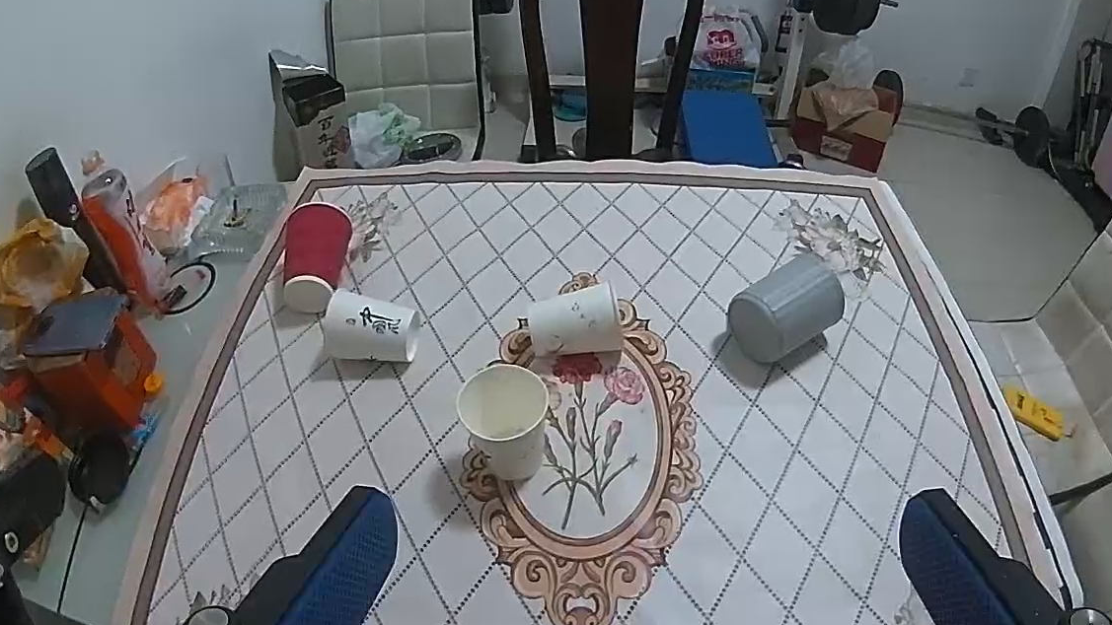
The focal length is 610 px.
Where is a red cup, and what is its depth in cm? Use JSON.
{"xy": [317, 253], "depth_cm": 61.9}
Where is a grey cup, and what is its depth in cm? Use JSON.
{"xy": [785, 308], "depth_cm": 59.1}
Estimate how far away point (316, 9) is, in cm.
122.1
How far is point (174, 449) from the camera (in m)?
0.49
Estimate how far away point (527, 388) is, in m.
0.49
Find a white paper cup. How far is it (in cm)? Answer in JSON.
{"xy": [575, 317], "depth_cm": 58.4}
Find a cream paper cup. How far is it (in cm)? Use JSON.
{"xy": [503, 419], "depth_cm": 49.1}
